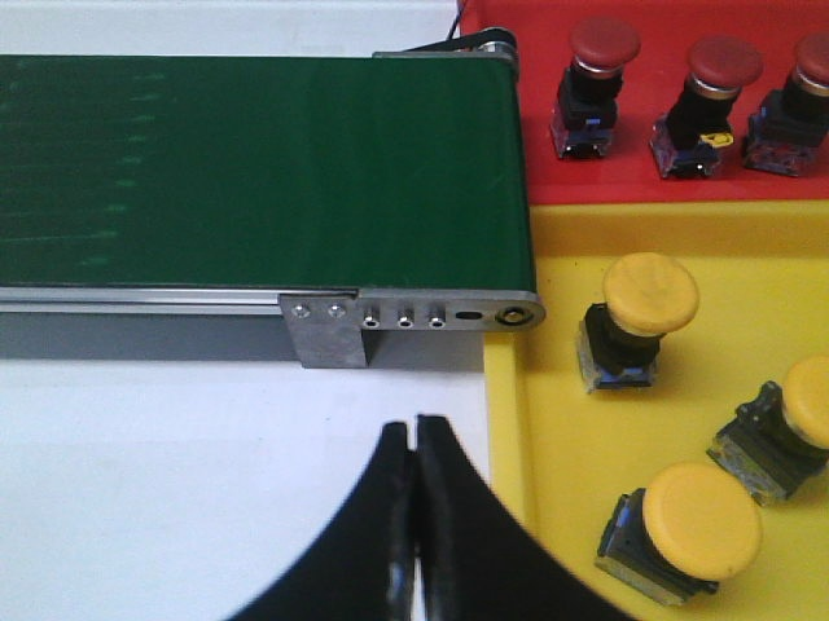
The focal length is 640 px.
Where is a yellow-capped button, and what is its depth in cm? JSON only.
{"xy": [701, 516], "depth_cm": 21.5}
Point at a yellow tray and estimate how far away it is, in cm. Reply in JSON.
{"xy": [571, 449], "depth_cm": 30.3}
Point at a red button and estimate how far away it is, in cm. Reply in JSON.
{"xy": [723, 61], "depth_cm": 33.2}
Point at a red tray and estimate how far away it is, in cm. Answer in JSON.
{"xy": [643, 100], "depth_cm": 42.9}
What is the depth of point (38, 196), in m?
0.297
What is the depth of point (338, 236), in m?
0.285
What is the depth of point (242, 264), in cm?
27.7
